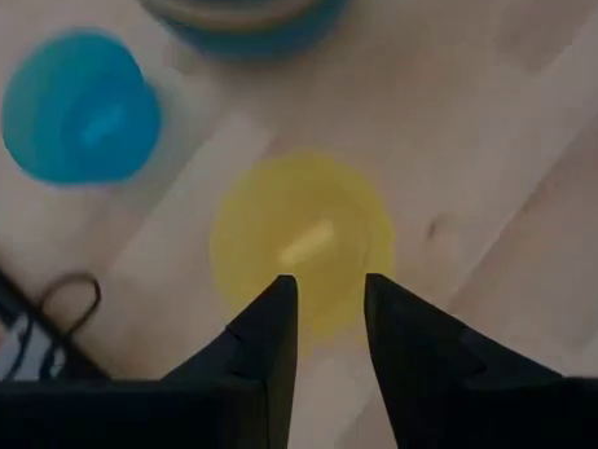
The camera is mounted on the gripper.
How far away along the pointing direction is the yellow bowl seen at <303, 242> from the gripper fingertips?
19.0cm or so.

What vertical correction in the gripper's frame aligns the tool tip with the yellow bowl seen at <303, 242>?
It's 6.6cm down in the gripper's frame.

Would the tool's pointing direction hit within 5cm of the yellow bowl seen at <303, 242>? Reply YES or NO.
NO.

